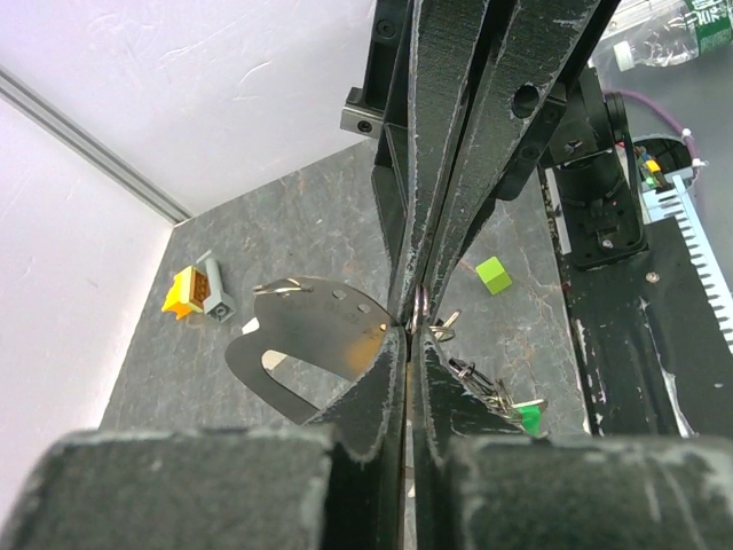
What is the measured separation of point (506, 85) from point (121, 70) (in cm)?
81.8

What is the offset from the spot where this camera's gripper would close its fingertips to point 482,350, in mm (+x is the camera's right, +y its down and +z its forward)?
(103, 56, 337)

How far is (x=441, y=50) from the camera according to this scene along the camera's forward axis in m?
0.134

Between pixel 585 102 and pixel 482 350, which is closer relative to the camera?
pixel 585 102

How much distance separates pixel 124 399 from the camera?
0.781 m

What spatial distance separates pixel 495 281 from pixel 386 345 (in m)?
0.395

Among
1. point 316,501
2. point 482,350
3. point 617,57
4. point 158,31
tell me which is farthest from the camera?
point 158,31

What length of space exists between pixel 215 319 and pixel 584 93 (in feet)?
1.878

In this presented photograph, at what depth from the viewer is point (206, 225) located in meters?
0.941

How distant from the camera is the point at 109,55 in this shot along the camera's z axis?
0.776 metres

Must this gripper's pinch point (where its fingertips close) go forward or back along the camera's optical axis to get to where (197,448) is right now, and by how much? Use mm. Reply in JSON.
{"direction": "back", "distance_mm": 114}

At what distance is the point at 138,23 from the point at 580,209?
2.155 feet

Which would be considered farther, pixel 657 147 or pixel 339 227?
pixel 339 227

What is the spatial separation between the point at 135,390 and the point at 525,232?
61.6cm

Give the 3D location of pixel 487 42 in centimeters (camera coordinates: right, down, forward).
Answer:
(3.4, -6.5, 13.5)

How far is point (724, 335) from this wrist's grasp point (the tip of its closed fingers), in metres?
0.352

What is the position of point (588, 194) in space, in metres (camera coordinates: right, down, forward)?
(0.225, -0.082, 0.481)

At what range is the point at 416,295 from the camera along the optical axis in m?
0.147

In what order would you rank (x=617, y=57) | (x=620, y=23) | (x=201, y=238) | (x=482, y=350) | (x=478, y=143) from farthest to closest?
(x=201, y=238)
(x=620, y=23)
(x=617, y=57)
(x=482, y=350)
(x=478, y=143)

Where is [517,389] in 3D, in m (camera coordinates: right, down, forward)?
(0.139, 0.105, 0.444)

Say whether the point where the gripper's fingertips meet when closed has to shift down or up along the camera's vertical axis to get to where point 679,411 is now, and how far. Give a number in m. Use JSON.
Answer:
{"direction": "down", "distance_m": 0.087}

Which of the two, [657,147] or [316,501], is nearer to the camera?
[316,501]

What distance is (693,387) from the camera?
0.362 metres

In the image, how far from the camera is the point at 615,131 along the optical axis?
1.344 ft

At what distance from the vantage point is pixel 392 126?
17.8 cm

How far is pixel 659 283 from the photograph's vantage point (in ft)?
1.375

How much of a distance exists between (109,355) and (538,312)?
2.318ft
